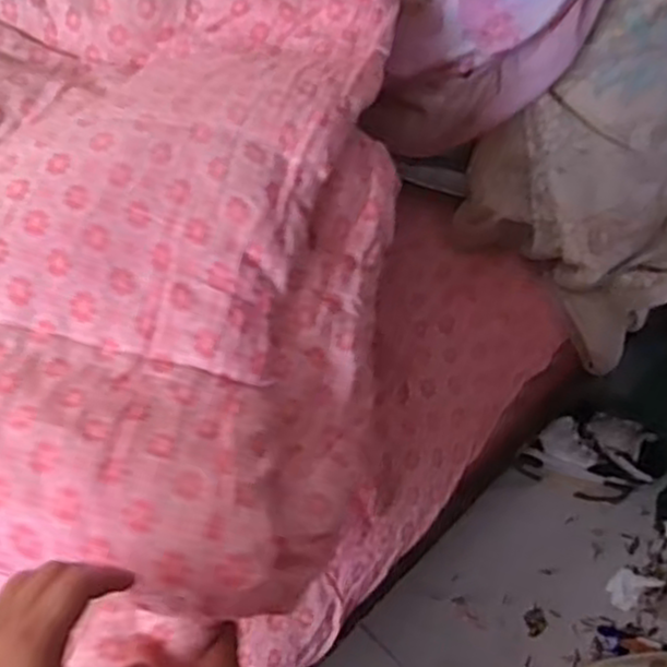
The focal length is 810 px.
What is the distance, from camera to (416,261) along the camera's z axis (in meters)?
1.116

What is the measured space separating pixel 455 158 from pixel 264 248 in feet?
1.678

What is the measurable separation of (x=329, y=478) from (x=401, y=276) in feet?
1.748

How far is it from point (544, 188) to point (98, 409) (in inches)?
27.34

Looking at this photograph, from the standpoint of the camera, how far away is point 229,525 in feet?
1.637

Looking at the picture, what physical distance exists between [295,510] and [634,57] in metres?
0.726

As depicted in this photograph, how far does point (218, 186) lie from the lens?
0.656 metres

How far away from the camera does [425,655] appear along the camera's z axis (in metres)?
1.422

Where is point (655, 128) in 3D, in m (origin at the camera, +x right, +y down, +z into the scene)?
(0.374, -0.237, 1.060)

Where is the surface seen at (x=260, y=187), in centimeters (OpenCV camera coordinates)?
(-6.2, -11.5, 66.7)

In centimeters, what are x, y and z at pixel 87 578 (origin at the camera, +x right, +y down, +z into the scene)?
(-12.4, 12.3, 38.5)

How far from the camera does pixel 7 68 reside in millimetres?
821

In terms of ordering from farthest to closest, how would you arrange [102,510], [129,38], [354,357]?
[129,38] → [354,357] → [102,510]

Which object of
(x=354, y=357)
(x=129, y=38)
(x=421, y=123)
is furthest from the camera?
(x=421, y=123)

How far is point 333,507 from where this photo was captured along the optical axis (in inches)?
23.40

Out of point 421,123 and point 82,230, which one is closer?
point 82,230

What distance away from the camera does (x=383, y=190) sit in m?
0.782

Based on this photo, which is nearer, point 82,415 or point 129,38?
point 82,415

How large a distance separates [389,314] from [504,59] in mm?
325

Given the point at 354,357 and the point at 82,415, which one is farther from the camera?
the point at 354,357

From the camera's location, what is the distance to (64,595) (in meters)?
0.370

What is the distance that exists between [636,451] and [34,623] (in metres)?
1.360

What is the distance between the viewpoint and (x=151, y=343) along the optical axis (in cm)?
60.3
